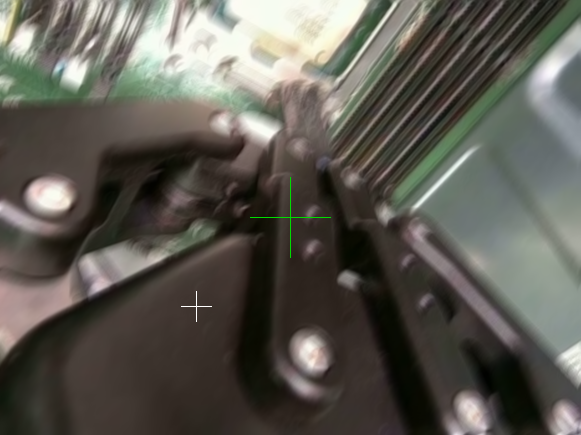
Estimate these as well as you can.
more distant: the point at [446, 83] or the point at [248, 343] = point at [446, 83]
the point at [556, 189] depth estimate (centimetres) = 16.1
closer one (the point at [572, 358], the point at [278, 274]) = point at [278, 274]
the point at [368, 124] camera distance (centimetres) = 20.3
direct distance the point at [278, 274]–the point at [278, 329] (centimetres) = 1.2
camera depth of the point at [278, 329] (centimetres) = 6.8
